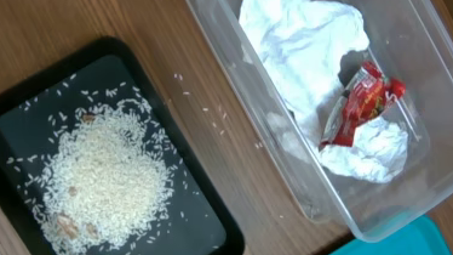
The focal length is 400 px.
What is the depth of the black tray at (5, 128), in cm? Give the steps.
Physical size ≈ 20.0 cm
Opposite edges: (23, 240), (183, 137)
Apparent size = √((183 − 23)² + (240 − 137)²) = 190 px
Depth = focal length × physical size ÷ apparent size = 400 × 20.0 ÷ 190 = 42.1 cm
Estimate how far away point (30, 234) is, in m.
0.409
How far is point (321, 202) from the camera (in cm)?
44.3
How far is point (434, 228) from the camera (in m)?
0.484
